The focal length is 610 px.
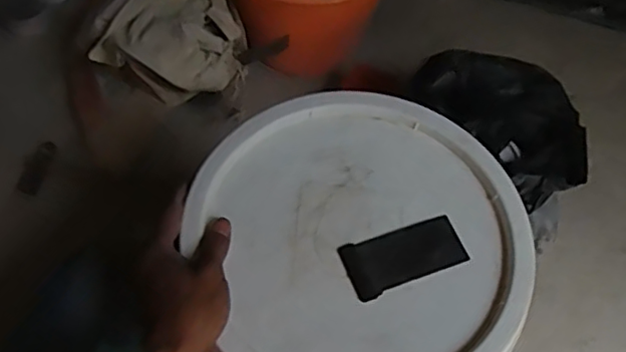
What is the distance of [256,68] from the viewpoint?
37.89 inches

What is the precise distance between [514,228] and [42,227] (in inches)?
28.54

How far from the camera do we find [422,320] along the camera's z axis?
19.55 inches

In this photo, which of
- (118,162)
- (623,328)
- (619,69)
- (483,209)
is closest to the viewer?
(483,209)

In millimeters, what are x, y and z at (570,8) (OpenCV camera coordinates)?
(536, -345, 1318)

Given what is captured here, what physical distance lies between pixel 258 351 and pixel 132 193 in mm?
565

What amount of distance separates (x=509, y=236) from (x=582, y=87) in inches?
26.87

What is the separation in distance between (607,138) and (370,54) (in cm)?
48.4

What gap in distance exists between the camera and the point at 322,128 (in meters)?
0.586

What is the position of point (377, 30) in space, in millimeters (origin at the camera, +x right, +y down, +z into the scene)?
(131, -291, 1271)

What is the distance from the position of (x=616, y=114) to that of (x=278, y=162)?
76.1 centimetres

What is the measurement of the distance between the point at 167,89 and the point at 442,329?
0.600m

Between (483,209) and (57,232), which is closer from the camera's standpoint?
(483,209)

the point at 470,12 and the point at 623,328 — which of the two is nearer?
the point at 623,328

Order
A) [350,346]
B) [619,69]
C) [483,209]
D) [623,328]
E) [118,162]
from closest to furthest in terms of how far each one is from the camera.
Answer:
1. [350,346]
2. [483,209]
3. [623,328]
4. [118,162]
5. [619,69]

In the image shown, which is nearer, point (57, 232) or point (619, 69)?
point (57, 232)

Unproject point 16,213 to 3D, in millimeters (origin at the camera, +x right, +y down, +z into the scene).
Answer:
(-461, 59, 939)

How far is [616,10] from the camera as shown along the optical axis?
123.6cm

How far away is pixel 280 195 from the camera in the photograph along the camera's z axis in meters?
0.552

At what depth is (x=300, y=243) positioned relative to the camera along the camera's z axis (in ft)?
1.750

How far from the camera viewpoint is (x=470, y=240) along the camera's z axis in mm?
537

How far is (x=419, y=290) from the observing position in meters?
0.513

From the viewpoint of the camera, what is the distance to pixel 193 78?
0.904m
